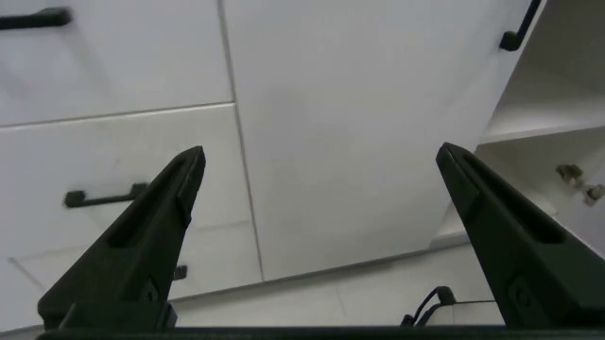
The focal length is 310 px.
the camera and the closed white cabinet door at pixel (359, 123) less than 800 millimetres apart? Yes.
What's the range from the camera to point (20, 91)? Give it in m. Approx. 0.308 metres.
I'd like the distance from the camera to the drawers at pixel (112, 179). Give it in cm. Approx. 39.6 centimetres.
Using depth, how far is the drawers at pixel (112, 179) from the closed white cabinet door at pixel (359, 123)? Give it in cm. Approx. 33.8 centimetres.
